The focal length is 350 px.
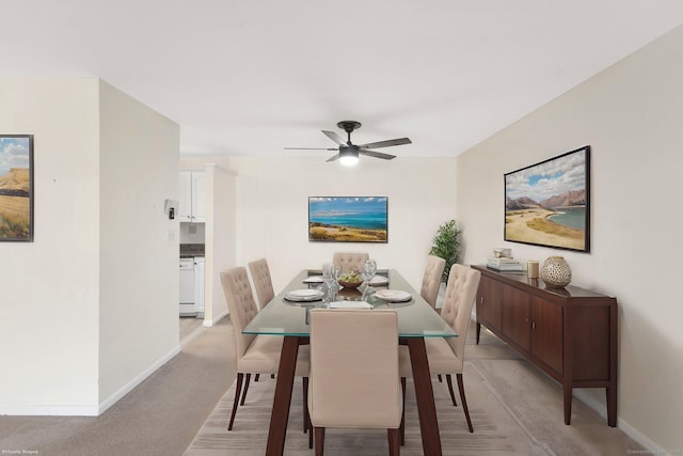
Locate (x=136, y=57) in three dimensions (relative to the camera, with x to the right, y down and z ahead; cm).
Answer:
(-134, -111, 225)

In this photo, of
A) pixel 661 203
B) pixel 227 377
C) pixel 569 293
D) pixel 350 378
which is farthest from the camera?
pixel 227 377

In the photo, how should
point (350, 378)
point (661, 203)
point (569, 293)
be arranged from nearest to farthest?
point (350, 378)
point (661, 203)
point (569, 293)

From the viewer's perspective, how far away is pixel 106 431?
231 centimetres

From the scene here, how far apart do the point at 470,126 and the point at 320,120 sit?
5.47 feet

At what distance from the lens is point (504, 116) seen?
11.6 feet

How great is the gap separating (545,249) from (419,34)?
2.28m

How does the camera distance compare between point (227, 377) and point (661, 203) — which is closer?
point (661, 203)

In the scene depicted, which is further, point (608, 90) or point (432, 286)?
point (432, 286)

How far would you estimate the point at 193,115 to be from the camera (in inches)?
136

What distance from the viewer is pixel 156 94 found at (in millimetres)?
2889

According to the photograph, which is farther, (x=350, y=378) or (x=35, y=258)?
(x=35, y=258)

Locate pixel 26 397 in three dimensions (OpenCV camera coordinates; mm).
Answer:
(-2300, 1237, 2525)

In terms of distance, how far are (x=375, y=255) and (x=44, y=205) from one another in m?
4.09

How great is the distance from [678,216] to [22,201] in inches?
168

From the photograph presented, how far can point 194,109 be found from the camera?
327 centimetres

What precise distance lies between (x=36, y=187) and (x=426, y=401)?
305 cm

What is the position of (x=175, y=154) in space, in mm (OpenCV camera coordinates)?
(-1771, -786, 3695)

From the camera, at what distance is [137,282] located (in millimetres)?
3037

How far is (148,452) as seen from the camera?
210 centimetres

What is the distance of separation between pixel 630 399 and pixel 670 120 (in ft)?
5.74

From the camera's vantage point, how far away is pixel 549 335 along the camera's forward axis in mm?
2512

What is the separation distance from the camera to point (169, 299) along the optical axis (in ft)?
11.7
